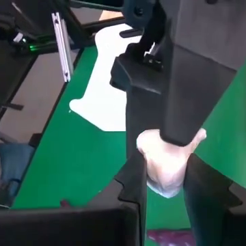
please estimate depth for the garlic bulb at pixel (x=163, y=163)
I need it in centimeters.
It's about 9.5 cm away.

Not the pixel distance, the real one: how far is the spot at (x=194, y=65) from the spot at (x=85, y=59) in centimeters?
I'd say 51.6 cm.

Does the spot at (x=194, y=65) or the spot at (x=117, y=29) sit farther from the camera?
I think the spot at (x=117, y=29).

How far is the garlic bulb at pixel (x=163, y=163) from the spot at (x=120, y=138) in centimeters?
Somewhere around 30.3 cm.

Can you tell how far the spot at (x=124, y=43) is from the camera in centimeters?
It's 43.7 cm away.

